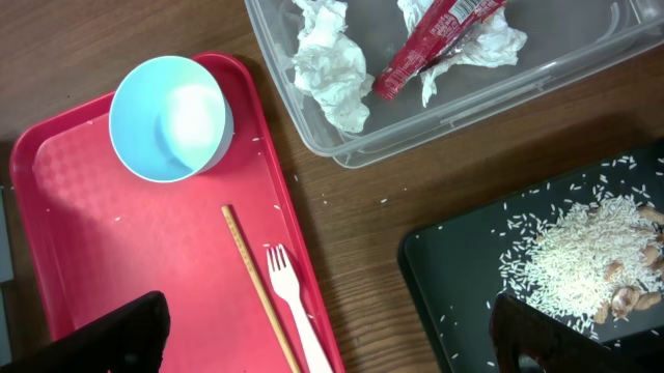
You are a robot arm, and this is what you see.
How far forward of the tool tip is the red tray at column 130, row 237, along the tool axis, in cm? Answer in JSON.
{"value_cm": 23.4}
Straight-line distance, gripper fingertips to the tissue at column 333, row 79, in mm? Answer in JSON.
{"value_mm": 236}
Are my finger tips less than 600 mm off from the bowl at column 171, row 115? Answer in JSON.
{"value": true}
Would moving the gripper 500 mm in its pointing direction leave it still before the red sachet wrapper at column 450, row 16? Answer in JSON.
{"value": false}
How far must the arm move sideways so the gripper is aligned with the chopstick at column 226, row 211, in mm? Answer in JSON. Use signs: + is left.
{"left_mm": 107}
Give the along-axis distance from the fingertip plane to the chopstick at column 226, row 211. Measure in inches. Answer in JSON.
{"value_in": 9.1}
